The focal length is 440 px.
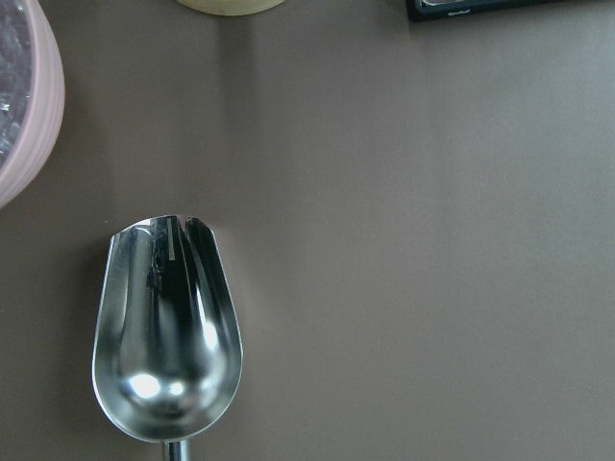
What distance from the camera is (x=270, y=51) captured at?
0.324m

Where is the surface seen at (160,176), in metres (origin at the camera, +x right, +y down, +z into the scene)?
(-0.107, -0.038, 0.323)

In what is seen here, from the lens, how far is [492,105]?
333 mm

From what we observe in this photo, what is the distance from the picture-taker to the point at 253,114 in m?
0.325

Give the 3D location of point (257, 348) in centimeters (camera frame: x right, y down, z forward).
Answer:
(-3.8, 8.9, 33.1)

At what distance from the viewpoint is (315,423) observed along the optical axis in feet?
1.098

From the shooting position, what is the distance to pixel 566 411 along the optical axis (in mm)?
344

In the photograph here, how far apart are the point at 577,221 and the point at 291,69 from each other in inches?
9.64

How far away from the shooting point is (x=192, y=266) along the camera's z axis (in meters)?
0.315

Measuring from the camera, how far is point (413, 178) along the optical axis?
33.2 cm

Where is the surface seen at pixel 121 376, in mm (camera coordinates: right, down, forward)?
(-126, 100, 299)

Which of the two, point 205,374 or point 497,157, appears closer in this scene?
point 205,374

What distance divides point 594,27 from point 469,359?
0.270 meters

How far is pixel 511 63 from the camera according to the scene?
333 millimetres

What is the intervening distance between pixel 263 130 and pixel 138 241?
11.9cm

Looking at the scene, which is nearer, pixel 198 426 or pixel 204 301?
pixel 198 426

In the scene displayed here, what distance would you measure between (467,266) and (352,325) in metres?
0.098

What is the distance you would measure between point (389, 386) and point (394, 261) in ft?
0.312

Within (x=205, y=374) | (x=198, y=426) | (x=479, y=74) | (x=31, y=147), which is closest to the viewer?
(x=31, y=147)

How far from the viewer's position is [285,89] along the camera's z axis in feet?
1.068

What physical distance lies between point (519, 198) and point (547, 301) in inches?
3.23

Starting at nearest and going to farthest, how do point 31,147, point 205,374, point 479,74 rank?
point 31,147, point 205,374, point 479,74

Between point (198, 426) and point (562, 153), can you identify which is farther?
point (562, 153)
